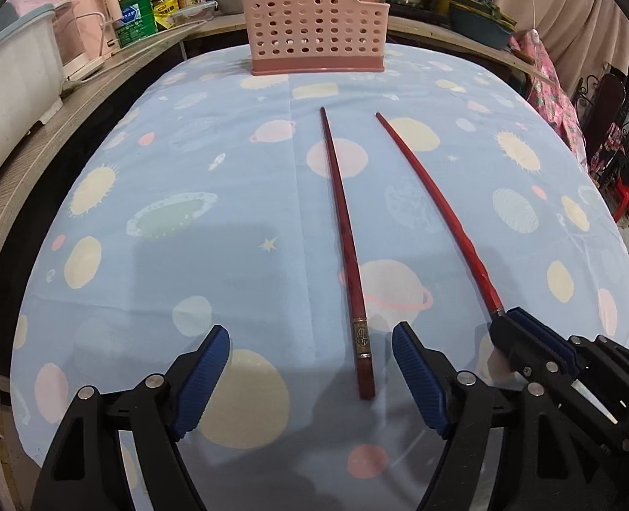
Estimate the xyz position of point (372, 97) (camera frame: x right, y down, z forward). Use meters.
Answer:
(0.064, -0.173, 0.247)

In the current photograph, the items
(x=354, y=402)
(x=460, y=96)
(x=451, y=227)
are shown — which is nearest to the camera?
(x=354, y=402)

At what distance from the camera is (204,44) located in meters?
0.472

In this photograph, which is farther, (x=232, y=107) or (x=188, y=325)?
(x=232, y=107)

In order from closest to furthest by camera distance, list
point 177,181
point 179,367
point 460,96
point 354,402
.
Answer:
point 179,367 < point 354,402 < point 177,181 < point 460,96

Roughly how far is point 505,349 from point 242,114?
0.291m

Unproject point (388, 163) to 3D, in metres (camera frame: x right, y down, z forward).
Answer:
(0.057, -0.071, 0.192)

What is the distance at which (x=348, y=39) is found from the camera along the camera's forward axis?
25.9 centimetres

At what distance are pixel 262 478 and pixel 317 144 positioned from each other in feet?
0.750

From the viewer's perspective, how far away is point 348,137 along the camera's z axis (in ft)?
0.683

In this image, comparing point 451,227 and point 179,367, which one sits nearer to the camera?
point 179,367

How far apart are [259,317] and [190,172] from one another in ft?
0.448

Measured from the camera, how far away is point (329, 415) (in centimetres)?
10.9

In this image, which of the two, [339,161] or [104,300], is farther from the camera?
[339,161]

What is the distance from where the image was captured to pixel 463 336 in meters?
0.126

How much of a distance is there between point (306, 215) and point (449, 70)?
418 mm

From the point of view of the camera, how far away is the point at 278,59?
0.279 metres

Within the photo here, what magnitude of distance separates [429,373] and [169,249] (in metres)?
0.162

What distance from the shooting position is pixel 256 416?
0.109m

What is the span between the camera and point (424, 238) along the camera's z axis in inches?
6.19

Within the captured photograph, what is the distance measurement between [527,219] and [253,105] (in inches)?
11.23

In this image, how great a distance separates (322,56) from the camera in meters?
0.278

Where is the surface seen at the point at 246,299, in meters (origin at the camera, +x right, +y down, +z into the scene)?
(-0.037, 0.024, 0.140)
